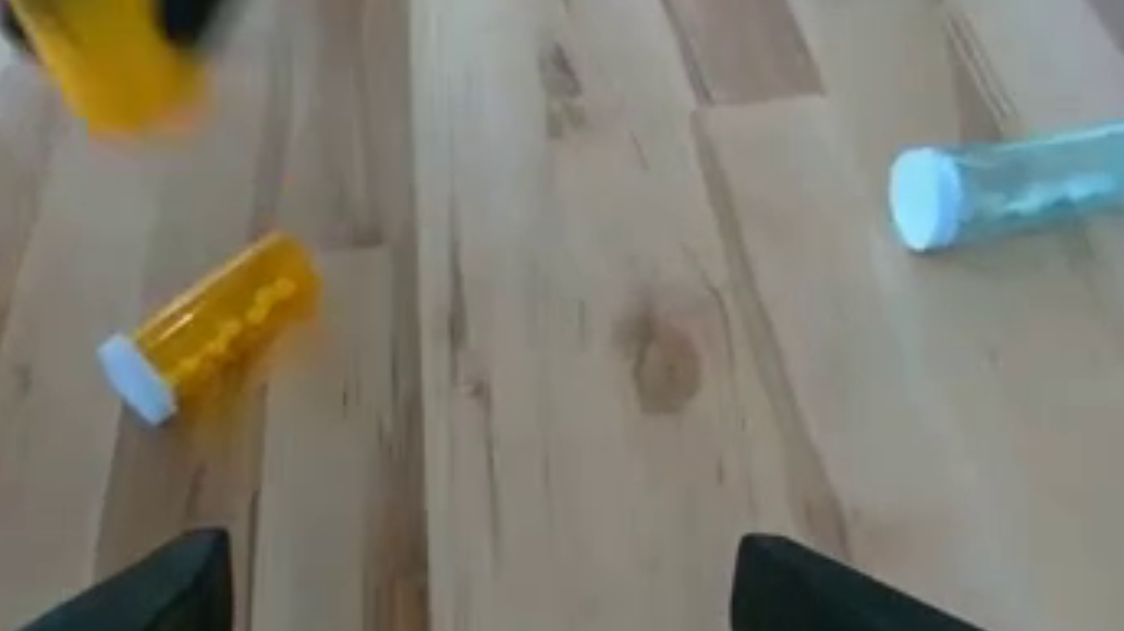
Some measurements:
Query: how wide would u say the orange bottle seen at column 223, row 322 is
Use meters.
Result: 0.024m
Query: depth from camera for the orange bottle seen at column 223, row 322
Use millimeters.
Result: 308mm
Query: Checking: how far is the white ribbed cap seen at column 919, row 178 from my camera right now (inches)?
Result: 11.2in
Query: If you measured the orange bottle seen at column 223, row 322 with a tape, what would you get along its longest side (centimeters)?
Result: 6.8cm
